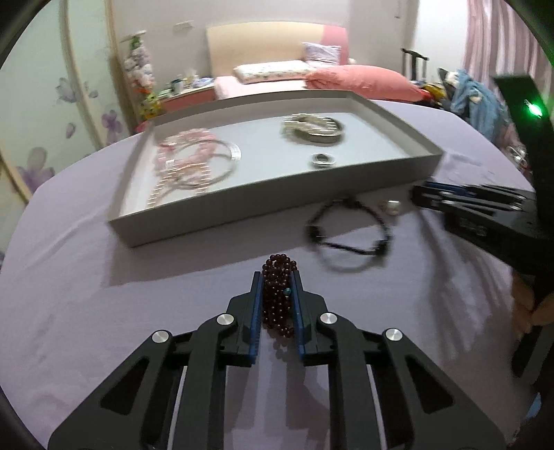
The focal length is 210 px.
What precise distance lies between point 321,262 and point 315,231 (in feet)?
0.07

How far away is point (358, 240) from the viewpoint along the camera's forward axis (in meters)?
0.15

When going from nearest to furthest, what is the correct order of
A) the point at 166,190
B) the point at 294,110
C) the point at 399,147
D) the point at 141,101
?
the point at 166,190 < the point at 399,147 < the point at 294,110 < the point at 141,101

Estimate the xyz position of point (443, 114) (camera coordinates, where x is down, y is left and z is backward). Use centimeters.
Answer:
(-30.6, -46.3, -39.5)

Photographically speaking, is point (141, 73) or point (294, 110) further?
point (141, 73)

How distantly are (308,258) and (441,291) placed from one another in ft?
0.34

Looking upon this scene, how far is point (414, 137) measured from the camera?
21.1cm

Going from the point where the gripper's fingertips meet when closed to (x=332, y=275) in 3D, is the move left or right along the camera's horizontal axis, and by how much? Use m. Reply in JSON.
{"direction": "right", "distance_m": 0.036}

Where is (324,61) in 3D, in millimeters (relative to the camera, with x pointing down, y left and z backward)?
(-1636, -484, -1649)

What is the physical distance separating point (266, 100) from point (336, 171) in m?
0.20

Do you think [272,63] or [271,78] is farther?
[272,63]

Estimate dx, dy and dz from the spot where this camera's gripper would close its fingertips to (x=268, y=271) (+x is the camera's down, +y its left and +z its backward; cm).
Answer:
(-0.6, 0.4, 0.4)

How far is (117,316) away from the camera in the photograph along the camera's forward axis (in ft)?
0.35

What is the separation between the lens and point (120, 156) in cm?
24.7

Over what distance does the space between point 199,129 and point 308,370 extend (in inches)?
10.79

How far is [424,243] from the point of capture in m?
0.14

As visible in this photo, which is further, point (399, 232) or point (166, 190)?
point (166, 190)

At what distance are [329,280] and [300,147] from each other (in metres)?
0.15

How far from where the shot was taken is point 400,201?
6.77 inches

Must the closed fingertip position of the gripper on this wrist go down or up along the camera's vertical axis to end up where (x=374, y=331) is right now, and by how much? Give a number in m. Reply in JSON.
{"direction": "down", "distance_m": 0.028}

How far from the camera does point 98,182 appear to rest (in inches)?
8.30

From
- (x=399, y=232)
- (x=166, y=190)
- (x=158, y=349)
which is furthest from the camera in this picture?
(x=166, y=190)

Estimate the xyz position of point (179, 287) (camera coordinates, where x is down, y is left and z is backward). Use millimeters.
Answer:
(41, 63, -126)

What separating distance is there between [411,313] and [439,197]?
0.09 m

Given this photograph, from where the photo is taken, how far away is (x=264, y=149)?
0.22 m

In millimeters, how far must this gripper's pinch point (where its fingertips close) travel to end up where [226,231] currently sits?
52

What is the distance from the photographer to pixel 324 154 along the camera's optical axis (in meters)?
0.21
